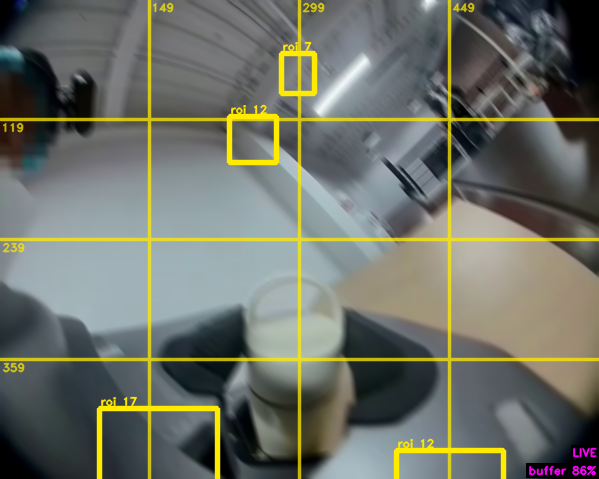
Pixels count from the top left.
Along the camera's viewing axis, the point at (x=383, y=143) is four hundred forty-seven centimetres out.
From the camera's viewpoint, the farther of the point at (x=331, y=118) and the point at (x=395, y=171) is the point at (x=395, y=171).
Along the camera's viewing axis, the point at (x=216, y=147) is one hundred thirty-four centimetres out.
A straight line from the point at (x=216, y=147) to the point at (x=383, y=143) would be five hundred forty-seven centimetres long.
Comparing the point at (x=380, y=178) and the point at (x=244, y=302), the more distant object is the point at (x=380, y=178).
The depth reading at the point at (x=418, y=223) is two hundred forty-six centimetres.
